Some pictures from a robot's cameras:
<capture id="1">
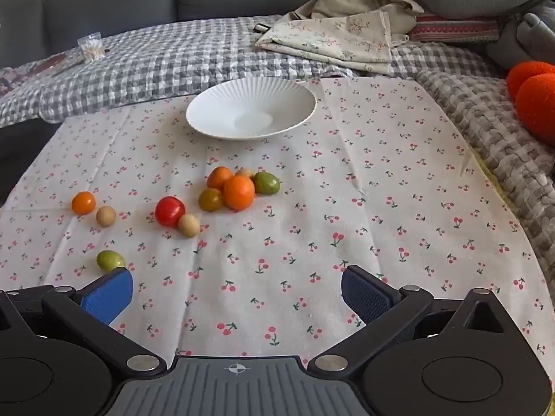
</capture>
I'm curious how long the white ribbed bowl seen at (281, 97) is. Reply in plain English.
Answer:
Roughly 21.3 cm.
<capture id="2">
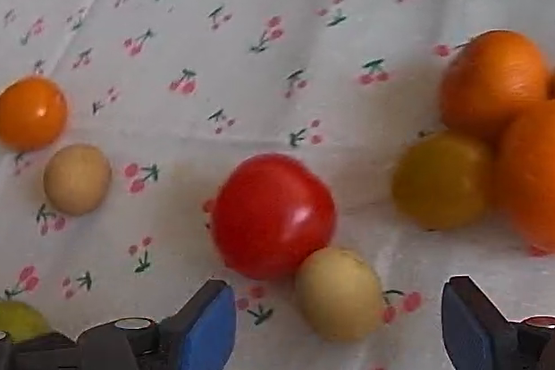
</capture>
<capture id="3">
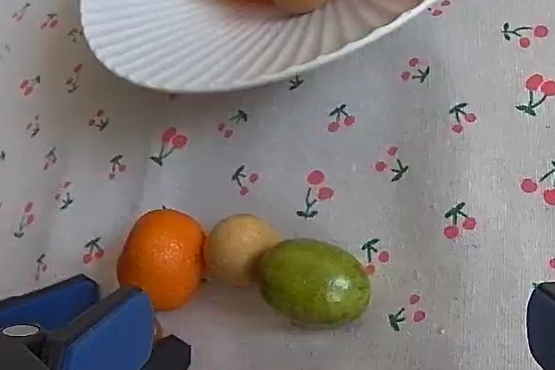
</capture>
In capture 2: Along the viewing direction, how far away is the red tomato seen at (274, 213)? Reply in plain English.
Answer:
That's 19.0 cm.
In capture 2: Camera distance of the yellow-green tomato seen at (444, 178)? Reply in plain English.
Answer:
Maybe 18.6 cm.
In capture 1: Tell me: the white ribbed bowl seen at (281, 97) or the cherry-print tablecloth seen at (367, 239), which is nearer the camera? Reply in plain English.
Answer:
The cherry-print tablecloth, it seems.
